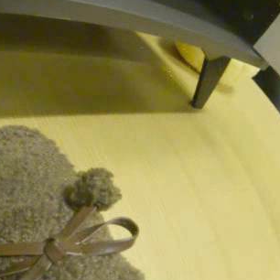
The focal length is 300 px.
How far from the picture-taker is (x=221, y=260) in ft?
0.751

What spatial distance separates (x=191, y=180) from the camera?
269 mm

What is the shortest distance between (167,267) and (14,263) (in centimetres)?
13.4

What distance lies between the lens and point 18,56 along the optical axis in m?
0.263

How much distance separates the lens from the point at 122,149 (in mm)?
247

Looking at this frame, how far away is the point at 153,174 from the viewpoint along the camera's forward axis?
0.247 m

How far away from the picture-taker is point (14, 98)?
0.725ft

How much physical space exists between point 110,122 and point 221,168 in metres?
0.135

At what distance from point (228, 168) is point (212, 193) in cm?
5.4

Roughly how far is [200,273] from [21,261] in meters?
0.163

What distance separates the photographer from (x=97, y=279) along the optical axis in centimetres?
10.2

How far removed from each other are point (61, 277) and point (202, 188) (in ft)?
0.639

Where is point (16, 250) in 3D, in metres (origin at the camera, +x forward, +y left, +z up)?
(0.097, 0.044, -0.048)

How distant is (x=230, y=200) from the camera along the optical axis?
0.281 metres

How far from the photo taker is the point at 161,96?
34.0 cm

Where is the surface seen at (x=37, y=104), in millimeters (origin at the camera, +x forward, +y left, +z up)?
(230, 83, 34)

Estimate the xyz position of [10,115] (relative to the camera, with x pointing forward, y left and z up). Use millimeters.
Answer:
(207, 98, 22)

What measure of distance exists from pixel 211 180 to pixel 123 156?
0.102m
